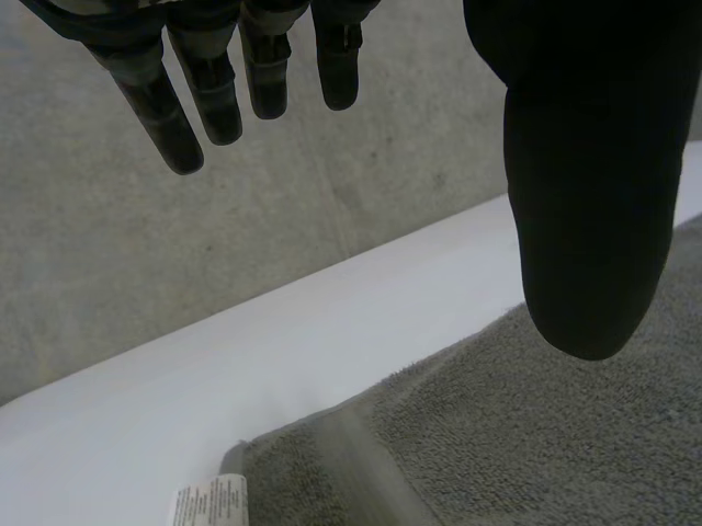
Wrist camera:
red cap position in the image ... no red cap in this image
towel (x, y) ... [547, 437]
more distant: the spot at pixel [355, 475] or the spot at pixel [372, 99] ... the spot at pixel [372, 99]
